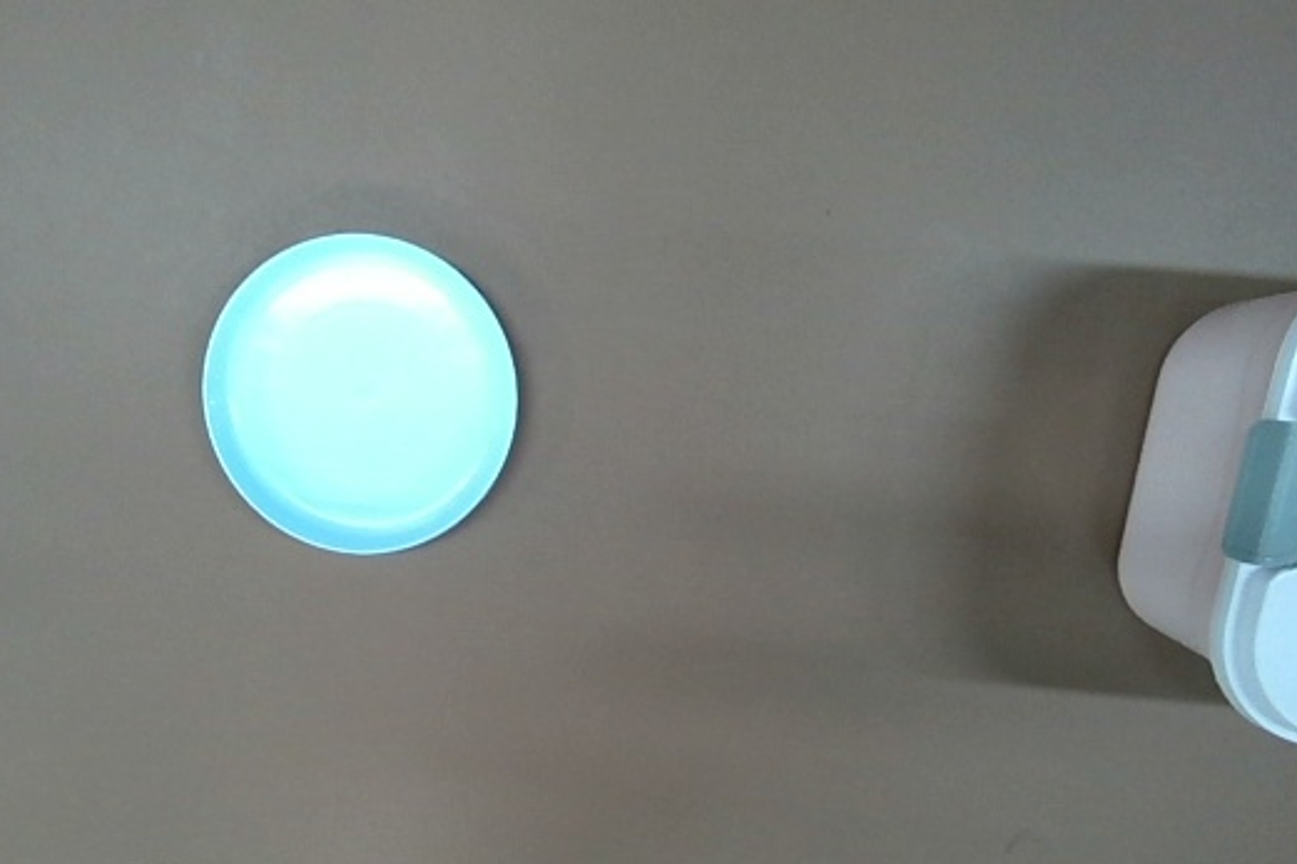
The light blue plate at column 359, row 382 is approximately 19 centimetres in width.
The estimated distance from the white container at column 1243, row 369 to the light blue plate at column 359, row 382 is 47 centimetres.
